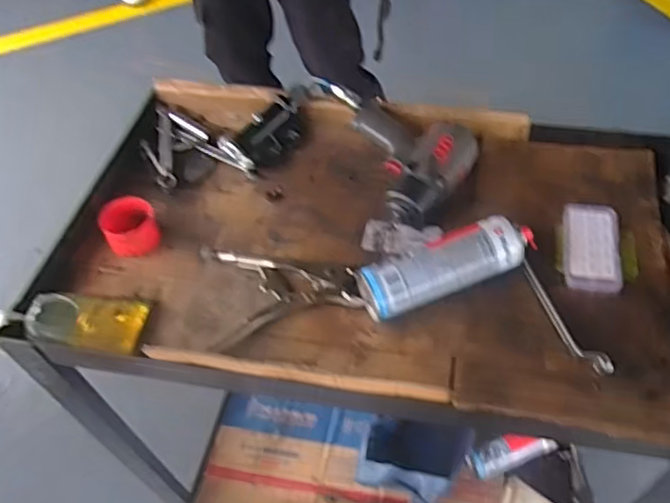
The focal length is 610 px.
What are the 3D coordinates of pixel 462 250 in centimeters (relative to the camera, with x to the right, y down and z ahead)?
(15.3, -0.2, 72.4)

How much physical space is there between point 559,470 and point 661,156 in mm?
763

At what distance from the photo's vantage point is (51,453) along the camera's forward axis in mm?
1548

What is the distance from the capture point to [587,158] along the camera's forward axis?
0.871 m

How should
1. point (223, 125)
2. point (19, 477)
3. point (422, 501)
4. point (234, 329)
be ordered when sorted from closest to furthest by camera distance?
point (234, 329)
point (223, 125)
point (422, 501)
point (19, 477)

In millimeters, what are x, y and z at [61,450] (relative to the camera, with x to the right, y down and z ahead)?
(-649, 475, 1539)

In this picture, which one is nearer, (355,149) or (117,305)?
(117,305)

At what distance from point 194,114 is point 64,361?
1.439ft

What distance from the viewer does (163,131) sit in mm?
984

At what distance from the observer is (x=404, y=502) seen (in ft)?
4.302

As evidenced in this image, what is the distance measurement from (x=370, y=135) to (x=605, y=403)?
48.3cm

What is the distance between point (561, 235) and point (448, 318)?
0.641 feet

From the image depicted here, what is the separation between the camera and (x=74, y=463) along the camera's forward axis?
151.5 centimetres

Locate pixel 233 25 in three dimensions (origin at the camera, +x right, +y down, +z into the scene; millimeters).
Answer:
(-276, -616, 1691)

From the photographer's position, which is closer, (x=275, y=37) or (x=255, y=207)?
(x=255, y=207)

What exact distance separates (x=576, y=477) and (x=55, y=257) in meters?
1.095

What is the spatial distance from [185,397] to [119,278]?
0.677 metres

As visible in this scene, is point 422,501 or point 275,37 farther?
point 275,37

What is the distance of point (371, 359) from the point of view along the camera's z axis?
2.361 ft

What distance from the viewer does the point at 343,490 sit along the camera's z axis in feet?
4.433

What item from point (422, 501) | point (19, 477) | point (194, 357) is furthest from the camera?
point (19, 477)

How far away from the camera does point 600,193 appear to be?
2.730 feet

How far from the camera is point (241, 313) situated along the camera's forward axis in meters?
0.759
